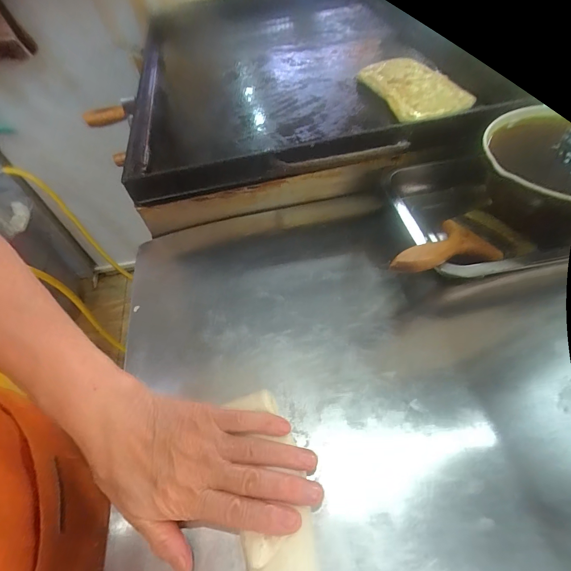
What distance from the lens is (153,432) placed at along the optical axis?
244mm

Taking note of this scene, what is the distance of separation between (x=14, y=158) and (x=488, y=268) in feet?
4.294

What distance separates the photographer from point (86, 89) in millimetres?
934

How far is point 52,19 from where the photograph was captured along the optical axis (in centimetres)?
80.9

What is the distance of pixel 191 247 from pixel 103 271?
1.192 m

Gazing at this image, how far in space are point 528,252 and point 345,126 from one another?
27.5 cm

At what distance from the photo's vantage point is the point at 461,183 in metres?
0.434

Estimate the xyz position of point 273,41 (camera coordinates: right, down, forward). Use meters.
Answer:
(-0.022, -0.462, 0.641)

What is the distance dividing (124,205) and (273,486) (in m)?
1.175

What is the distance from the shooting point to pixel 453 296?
374 millimetres

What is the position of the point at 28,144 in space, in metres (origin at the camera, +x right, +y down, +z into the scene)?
(-0.796, -0.436, 1.048)

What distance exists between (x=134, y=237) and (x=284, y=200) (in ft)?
3.413

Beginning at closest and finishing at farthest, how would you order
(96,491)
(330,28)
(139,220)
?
(96,491), (330,28), (139,220)

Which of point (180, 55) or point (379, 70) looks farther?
point (180, 55)

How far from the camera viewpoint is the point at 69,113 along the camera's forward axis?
3.258 ft

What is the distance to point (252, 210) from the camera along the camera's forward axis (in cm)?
44.8

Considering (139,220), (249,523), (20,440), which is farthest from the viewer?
(139,220)

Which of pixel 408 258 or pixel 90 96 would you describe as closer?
pixel 408 258

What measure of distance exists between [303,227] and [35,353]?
1.161 ft

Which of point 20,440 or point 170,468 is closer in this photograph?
point 170,468

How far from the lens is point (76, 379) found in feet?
0.761

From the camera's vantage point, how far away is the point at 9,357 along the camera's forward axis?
22.0cm

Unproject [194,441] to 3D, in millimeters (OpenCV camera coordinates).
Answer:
(-67, 115, 249)
